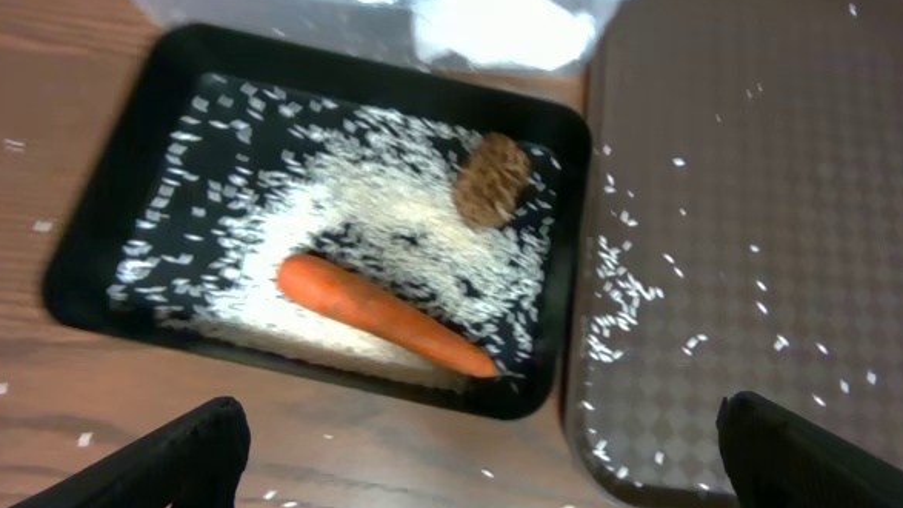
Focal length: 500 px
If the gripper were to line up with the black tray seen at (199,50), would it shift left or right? left
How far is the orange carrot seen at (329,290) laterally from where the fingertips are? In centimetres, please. left by 8.5cm
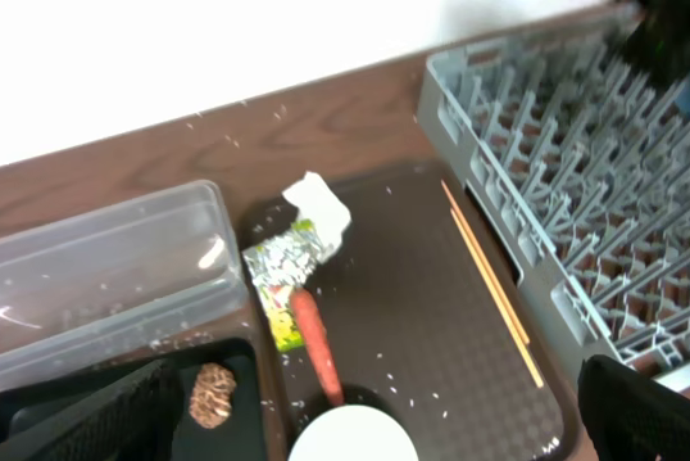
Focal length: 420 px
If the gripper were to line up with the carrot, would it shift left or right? left
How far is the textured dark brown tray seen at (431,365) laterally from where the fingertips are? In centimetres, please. right by 5.6cm
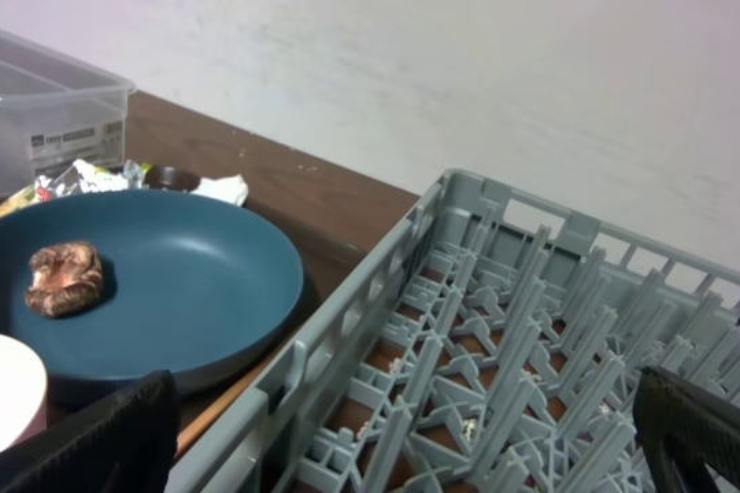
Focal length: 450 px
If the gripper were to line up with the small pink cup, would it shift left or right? left
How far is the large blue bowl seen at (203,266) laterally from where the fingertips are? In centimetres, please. left by 17.1cm
